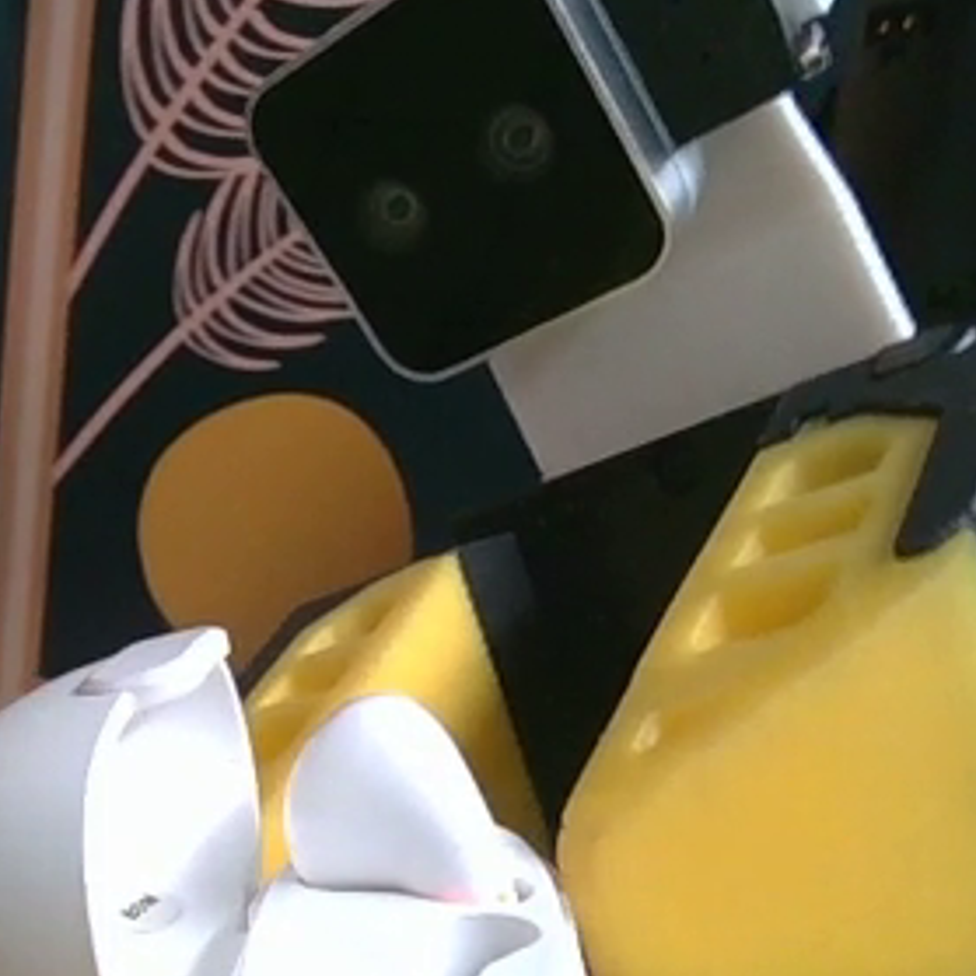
Q1. If the lid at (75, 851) were slid straight toward the white earbud at (386, 809), would it move right or left across the image?
A1. Right

Q2. Counting sideways only, which of the white earbud at (386, 809) or the lid sits farther from the right side of the frame?
A2. The lid

